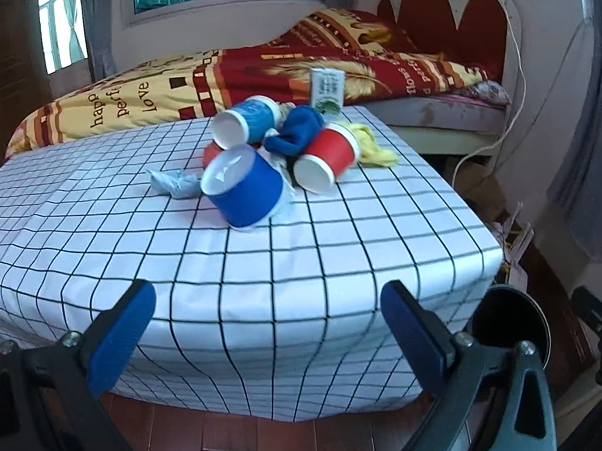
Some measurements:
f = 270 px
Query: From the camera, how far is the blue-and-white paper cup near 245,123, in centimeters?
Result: 32.0
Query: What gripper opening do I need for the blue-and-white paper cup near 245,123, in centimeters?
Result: 5.6
